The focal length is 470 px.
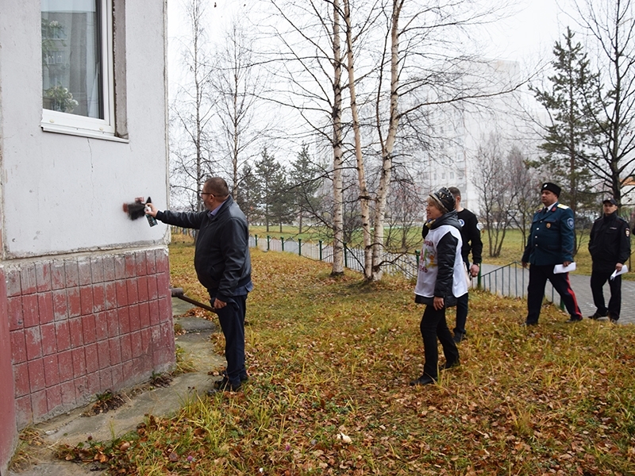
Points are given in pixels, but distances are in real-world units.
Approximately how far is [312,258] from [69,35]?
16.9m

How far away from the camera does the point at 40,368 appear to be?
3361 mm

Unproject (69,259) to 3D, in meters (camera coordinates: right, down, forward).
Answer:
(-1.90, 0.17, 3.60)

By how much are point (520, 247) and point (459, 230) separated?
103 ft

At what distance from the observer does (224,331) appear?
13.8ft

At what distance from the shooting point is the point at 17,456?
2.96 m

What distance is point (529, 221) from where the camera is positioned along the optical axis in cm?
2564

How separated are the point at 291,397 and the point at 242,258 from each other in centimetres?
126

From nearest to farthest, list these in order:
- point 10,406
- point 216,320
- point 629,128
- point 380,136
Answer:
point 10,406, point 216,320, point 380,136, point 629,128

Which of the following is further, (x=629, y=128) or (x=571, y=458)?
(x=629, y=128)

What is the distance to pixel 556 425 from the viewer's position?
3.50m

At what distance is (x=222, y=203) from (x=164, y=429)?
1.90 metres

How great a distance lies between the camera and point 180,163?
22.4 metres

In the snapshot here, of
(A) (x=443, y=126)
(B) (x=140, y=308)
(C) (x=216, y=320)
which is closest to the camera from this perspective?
(B) (x=140, y=308)

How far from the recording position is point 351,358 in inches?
204

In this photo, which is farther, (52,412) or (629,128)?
(629,128)

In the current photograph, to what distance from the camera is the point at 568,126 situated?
805 inches

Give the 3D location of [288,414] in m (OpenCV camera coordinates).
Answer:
(-0.23, 1.43, 3.80)

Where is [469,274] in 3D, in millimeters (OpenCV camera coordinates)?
(1926, 468, 5953)

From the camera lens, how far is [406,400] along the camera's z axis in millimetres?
4117

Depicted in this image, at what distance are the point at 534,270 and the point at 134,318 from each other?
504cm

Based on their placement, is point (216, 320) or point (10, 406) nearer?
point (10, 406)

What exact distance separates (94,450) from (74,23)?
325 centimetres
